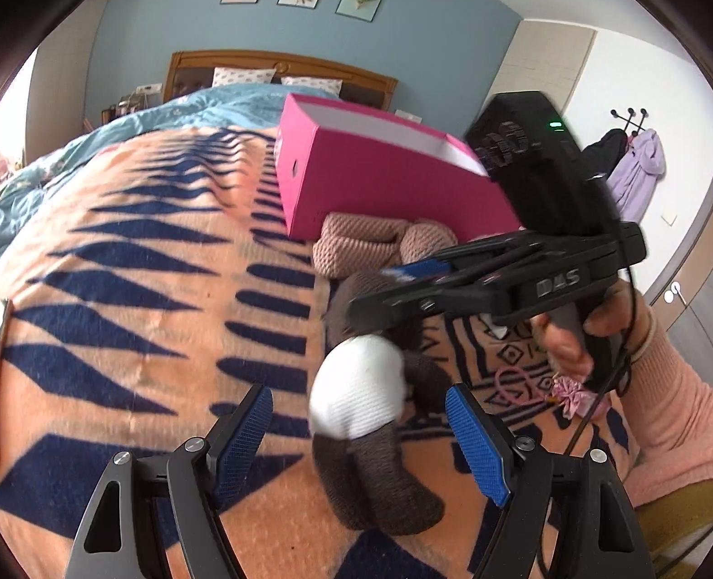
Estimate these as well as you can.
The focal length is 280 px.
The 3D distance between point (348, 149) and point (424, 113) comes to 235.3 centimetres.
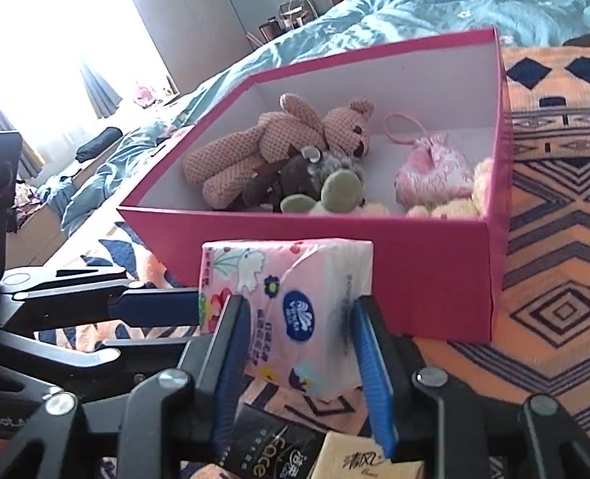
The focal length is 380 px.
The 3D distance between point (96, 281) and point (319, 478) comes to 15.4 centimetres.
